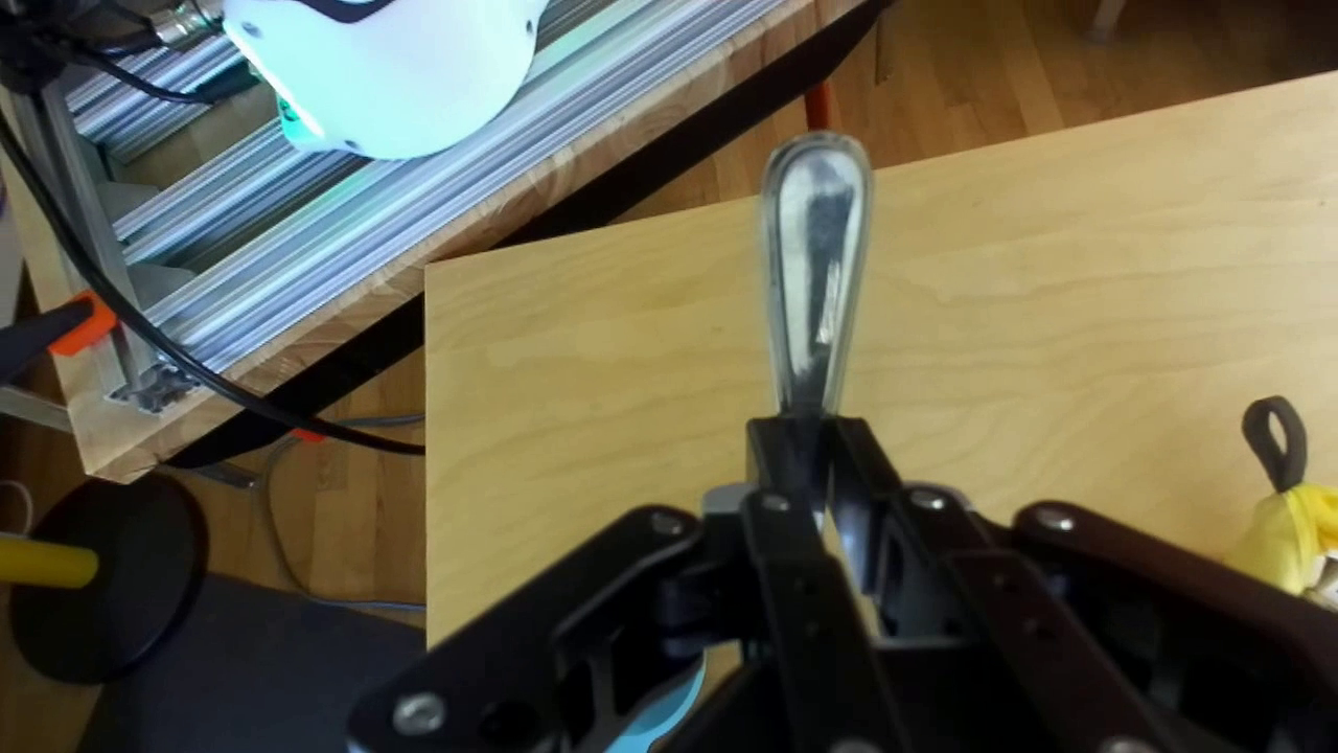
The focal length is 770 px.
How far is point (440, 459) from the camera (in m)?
0.423
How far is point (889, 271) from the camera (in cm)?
41.5
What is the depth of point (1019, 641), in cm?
8.8
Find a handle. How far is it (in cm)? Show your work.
Pixel: (819, 263)
Opposite edges: (803, 416), (819, 131)
Apparent size = √((819 − 803)² + (416 − 131)²) = 285 px
Actual size ≈ 6.0 cm
Depth = focal length × actual size ÷ apparent size = 770 × 6.0 ÷ 285 = 16.2 cm
